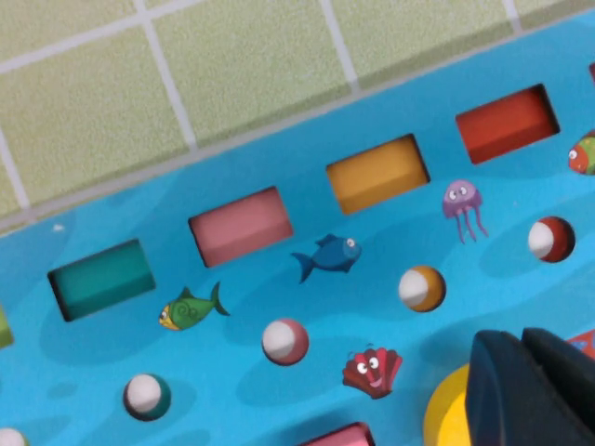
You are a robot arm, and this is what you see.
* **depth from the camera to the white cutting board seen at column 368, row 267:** no white cutting board in view
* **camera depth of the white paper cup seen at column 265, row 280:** not in frame
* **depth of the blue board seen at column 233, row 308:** 15 cm
